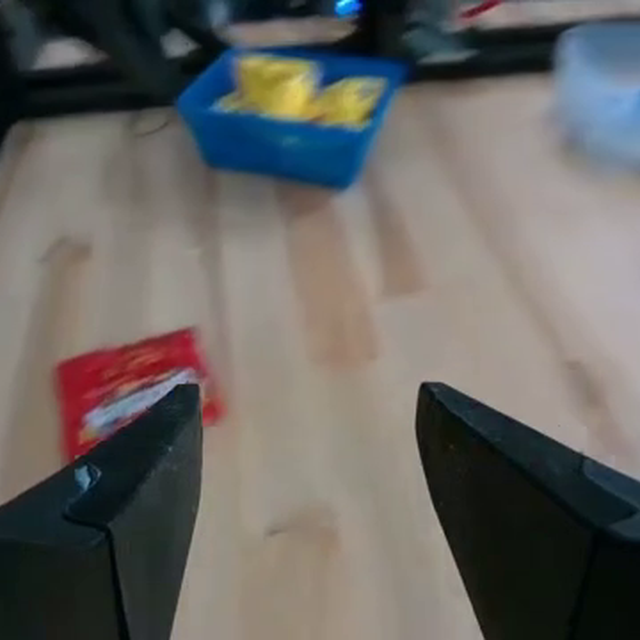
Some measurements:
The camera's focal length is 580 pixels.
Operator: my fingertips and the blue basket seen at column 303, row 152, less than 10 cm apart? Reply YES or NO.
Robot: NO
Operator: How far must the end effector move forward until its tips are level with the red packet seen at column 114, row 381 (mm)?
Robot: Approximately 192 mm.
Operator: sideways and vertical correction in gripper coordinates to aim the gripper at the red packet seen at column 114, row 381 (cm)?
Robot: It's 9.8 cm left and 9.0 cm down in the gripper's frame.
